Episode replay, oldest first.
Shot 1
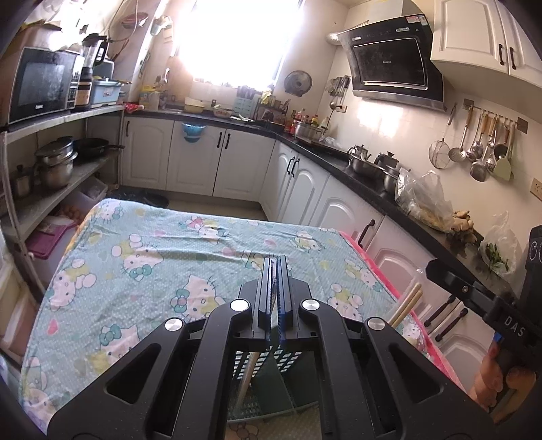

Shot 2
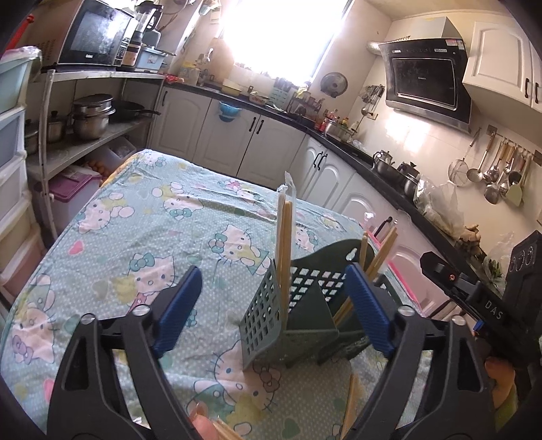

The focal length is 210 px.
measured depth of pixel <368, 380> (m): 0.22
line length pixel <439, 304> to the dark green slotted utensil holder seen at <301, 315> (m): 0.52
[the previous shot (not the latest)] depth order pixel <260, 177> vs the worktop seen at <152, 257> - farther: pixel <260, 177>
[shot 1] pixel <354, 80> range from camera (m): 1.38
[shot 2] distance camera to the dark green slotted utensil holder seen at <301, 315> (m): 0.22
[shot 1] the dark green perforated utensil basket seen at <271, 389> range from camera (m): 0.16
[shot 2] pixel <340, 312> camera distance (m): 0.22
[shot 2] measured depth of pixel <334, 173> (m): 1.16
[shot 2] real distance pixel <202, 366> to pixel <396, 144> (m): 1.76
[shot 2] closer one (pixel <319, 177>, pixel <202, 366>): pixel <202, 366>
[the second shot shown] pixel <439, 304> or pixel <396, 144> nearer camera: pixel <439, 304>
